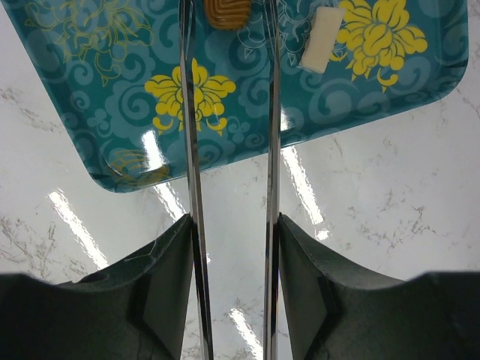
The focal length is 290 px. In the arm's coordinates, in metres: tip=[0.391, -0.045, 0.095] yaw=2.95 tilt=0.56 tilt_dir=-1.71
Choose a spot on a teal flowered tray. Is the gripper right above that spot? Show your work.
Teal flowered tray: at (103, 55)
Where the gripper would land: (239, 175)
Error right in the picture ≈ -0.090 m
Error up in the picture ≈ 0.087 m
Picture right, in the arm's axes = (cos(yaw), sin(yaw)) = (cos(2.95), sin(2.95)) = (-0.982, 0.190)
Picture up, in the arm's axes = (-sin(yaw), cos(yaw)) = (-0.190, -0.982)
Move = error right · picture right + error up · picture up = -0.090 · (-0.982, 0.190) + 0.087 · (-0.190, -0.982) = (0.072, -0.103) m
Goal = tip + move = (0.391, -0.045) + (0.072, -0.103) = (0.463, -0.148) m
Distance to move = √(0.072² + (-0.103)²) = 0.126 m
Lined up (within 0.02 m)? 0.126 ≥ 0.02, so no
